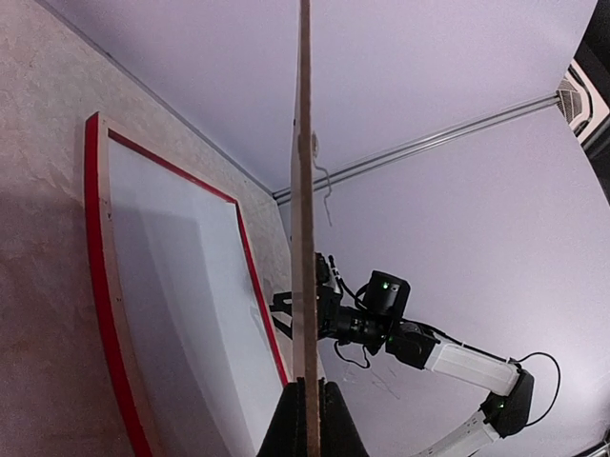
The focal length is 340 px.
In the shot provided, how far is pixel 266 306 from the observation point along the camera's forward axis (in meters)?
0.57

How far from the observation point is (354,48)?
50.4cm

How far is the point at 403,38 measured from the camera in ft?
1.66

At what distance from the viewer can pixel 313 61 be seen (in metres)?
0.52

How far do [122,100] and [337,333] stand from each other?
46.3 cm

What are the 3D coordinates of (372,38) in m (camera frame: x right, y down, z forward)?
(0.110, -0.317, 0.492)

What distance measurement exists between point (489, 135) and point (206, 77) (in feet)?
2.61

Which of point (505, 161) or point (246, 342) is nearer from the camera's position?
point (246, 342)

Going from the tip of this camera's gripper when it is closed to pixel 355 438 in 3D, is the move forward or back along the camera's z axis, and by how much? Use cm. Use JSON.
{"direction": "back", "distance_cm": 3.1}

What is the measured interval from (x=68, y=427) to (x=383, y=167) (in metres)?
0.92

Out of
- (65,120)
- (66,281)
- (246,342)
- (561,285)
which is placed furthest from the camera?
(561,285)

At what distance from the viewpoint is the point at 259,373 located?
1.506 ft

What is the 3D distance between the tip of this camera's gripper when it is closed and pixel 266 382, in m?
0.42

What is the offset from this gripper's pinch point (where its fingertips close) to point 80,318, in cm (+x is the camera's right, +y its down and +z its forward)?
(-17.6, 1.9, 12.0)

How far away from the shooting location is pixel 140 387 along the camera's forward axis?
0.24 m

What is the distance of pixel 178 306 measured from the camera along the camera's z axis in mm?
347

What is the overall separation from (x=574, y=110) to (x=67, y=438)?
2.94 m

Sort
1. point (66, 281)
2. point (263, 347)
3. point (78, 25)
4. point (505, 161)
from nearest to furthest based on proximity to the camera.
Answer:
point (66, 281), point (78, 25), point (263, 347), point (505, 161)

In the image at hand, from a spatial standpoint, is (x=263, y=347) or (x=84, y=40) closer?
(x=84, y=40)

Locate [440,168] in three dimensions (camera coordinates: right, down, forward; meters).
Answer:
(0.379, -0.172, 0.886)

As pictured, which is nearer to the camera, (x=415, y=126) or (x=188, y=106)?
(x=188, y=106)

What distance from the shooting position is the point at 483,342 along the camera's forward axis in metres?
0.74

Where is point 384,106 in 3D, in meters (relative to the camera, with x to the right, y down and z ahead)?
(0.173, -0.271, 0.695)

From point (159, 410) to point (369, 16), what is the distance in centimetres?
57.3

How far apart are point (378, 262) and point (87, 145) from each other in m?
0.74

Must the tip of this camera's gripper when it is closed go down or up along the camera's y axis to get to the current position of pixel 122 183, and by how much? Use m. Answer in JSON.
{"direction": "up", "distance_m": 0.100}

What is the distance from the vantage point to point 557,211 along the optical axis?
0.75 m
